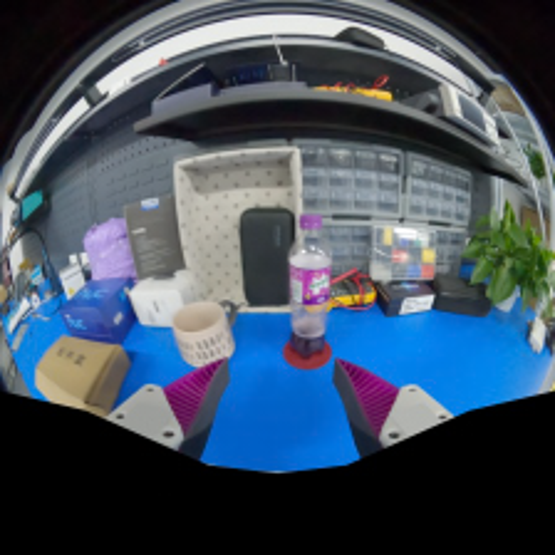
Question: how far away is the point at (251, 310) from the camera in this shot
Roughly is fine.
Answer: approx. 509 mm

Question: What depth does the camera see the point at (318, 137) at? Roughly is fine.
Answer: approx. 549 mm

Question: Camera distance of the point at (271, 177)? Roughly is fine.
Answer: approx. 446 mm

Question: Give me the depth of the point at (449, 323). Roughly is fine.
Answer: approx. 393 mm

Question: Which lies at the greater depth: the point at (162, 313) or the point at (432, 365)?
Answer: the point at (162, 313)

Question: Let me know the depth of the point at (313, 164). Roughly is fine.
Answer: approx. 445 mm

